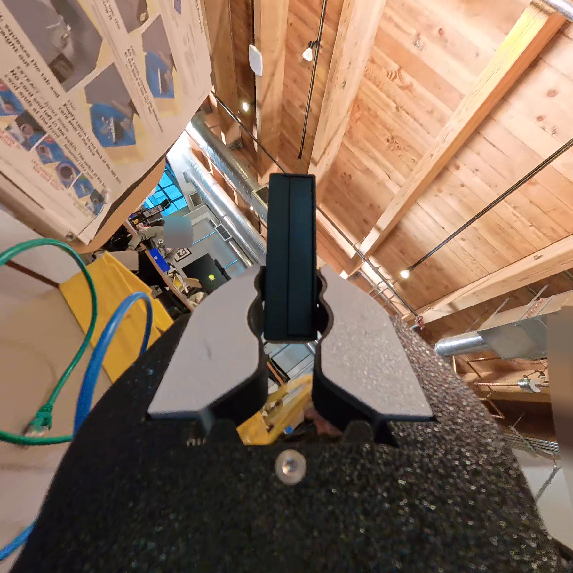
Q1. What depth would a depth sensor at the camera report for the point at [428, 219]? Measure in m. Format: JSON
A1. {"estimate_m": 2.96}

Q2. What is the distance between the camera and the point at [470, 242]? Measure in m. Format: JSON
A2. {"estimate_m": 2.71}

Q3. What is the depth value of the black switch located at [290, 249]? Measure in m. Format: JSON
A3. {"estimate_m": 0.12}

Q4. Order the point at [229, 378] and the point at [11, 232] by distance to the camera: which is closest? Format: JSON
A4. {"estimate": "point at [229, 378]"}

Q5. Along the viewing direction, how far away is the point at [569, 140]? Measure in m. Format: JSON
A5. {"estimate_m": 1.71}

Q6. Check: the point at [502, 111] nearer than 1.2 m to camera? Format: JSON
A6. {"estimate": false}

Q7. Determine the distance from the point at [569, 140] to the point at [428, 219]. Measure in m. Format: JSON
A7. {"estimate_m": 1.29}

